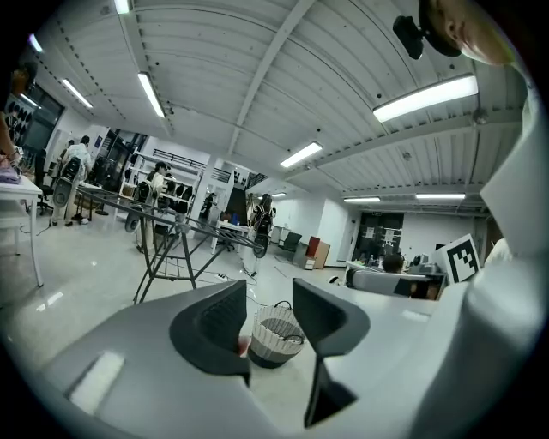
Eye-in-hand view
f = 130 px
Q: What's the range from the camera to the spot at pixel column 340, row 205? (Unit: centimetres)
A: I'd say 450.4 centimetres.
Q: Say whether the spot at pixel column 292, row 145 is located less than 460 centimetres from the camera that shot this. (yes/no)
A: yes
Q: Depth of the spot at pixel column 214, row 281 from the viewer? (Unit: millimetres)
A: Looks like 1684 millimetres.
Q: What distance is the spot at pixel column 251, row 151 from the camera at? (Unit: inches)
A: The camera is 135.6 inches from the spot at pixel column 251, row 151.
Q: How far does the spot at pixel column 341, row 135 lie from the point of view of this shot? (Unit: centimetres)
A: 191.8 centimetres.
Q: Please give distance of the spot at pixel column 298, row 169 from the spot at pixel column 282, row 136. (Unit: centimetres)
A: Somewhere around 137.6 centimetres.
